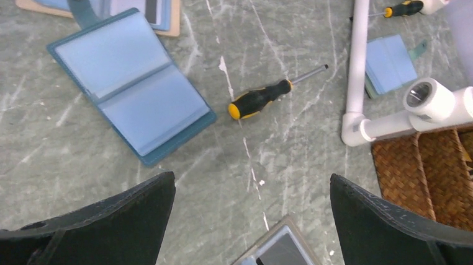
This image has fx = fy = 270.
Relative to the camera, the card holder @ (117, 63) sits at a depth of 0.287 m.
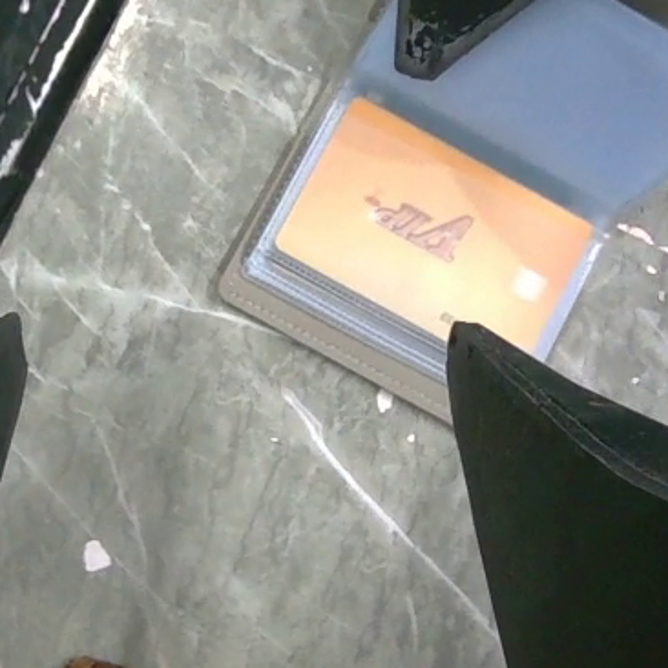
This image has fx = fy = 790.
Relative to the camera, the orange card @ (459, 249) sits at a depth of 0.245 m.
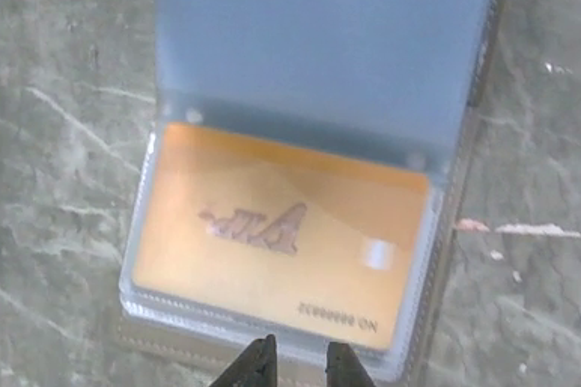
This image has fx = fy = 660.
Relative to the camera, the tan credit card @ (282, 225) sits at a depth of 0.202 m.
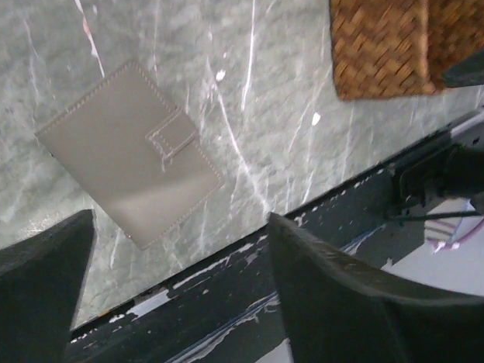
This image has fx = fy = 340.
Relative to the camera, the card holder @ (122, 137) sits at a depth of 0.202 m.
